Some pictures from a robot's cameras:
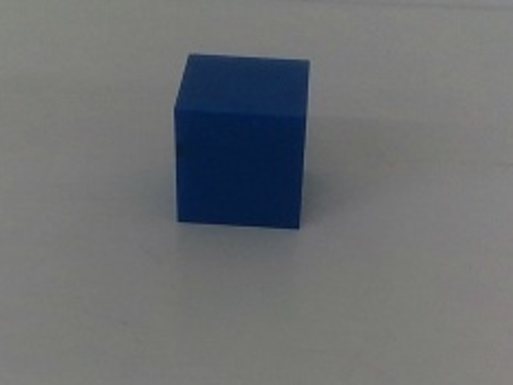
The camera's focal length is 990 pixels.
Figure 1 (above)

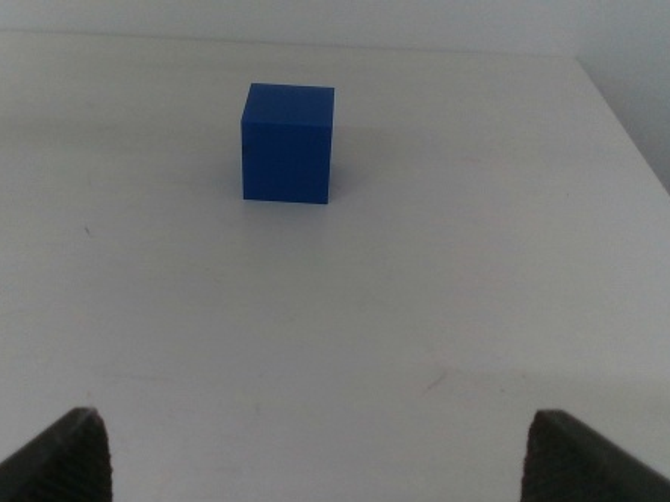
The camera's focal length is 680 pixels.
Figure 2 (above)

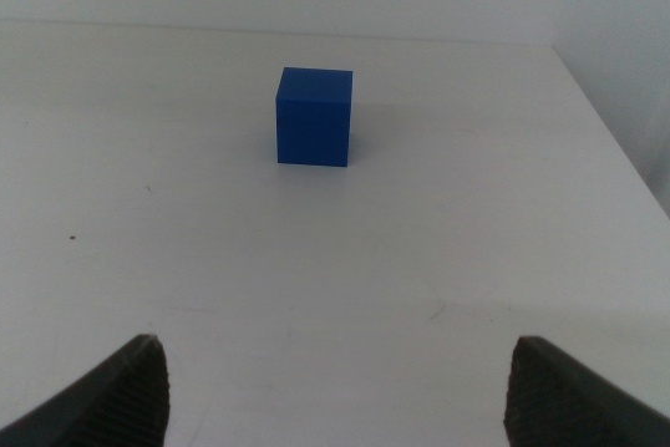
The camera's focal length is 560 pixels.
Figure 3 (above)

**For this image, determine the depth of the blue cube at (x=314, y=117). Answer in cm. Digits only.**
38.5

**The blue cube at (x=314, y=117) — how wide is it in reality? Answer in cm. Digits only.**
5.0

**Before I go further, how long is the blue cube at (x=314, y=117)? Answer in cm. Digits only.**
7.2

